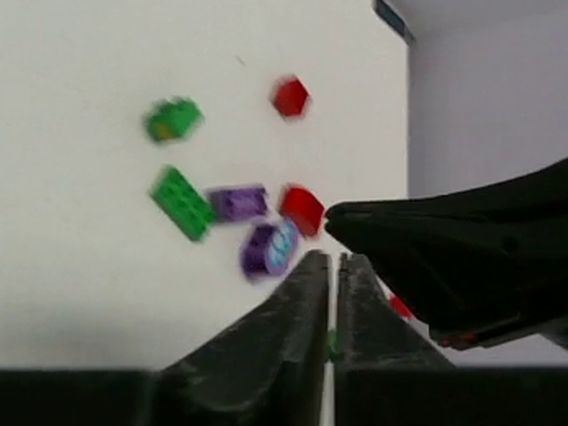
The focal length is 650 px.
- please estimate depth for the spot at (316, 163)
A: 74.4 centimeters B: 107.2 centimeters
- A: 74.4 centimeters
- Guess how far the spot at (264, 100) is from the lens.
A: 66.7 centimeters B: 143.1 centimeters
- A: 66.7 centimeters
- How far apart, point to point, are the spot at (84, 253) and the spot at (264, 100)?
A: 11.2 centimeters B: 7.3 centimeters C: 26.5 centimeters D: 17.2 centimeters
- C: 26.5 centimeters
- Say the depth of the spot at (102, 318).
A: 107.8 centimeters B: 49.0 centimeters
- B: 49.0 centimeters
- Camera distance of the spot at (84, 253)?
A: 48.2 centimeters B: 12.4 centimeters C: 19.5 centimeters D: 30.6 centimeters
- A: 48.2 centimeters
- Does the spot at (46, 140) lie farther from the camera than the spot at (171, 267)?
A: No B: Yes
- A: No
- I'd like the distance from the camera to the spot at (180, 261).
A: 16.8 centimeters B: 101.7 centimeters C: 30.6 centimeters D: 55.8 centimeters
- D: 55.8 centimeters
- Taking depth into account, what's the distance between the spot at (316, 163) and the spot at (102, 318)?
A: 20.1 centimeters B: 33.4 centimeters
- B: 33.4 centimeters
